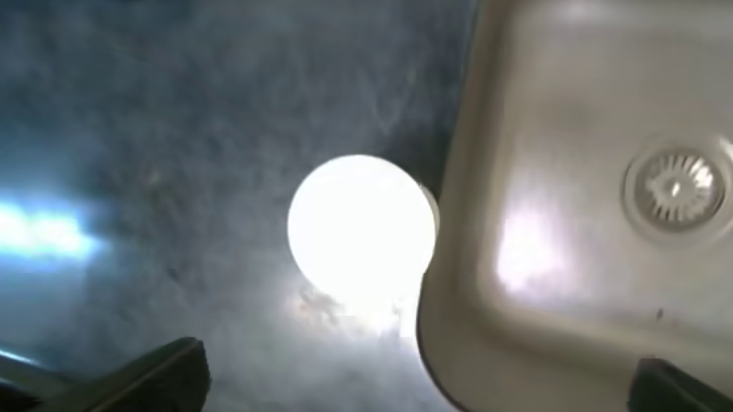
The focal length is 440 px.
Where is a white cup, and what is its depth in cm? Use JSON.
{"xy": [363, 228], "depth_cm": 22.2}
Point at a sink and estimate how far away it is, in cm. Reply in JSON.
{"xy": [463, 294], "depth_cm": 45.9}
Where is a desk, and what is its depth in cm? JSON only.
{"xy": [154, 107], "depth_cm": 32.6}
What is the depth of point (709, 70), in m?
0.413
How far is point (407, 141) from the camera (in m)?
0.293
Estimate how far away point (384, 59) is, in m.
0.290
